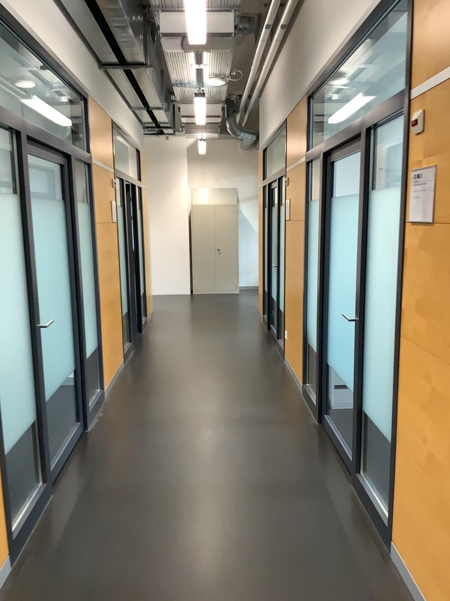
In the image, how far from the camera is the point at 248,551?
2432 millimetres

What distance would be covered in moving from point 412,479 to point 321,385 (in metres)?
2.09

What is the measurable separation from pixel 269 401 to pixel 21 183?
2.81 metres

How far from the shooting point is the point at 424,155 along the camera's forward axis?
197cm

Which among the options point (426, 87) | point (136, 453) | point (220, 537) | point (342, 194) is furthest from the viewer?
point (342, 194)

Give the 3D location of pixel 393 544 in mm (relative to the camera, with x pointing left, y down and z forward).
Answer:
(-764, 1127, 2252)

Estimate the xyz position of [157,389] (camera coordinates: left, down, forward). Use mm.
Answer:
(640, 914, 4777)

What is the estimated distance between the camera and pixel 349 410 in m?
4.05

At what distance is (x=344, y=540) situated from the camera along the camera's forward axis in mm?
2518

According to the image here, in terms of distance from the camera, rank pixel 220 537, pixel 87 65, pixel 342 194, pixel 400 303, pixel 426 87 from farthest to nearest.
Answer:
pixel 342 194
pixel 87 65
pixel 220 537
pixel 400 303
pixel 426 87

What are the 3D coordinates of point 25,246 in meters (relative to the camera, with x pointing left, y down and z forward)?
(1.06, -0.25, 2.66)

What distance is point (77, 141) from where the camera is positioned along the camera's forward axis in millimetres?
4086

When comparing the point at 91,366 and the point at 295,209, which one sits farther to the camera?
the point at 295,209

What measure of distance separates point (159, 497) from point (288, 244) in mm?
2824

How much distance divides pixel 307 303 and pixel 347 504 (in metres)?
1.92

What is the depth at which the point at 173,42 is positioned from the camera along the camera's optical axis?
409 centimetres

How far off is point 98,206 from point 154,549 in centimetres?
281

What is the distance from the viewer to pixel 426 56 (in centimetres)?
191

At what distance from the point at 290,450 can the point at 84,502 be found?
142cm

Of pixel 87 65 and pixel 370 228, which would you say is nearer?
pixel 370 228

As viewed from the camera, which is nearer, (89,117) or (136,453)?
(136,453)

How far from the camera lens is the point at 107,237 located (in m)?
4.55

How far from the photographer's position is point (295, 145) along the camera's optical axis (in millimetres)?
4566
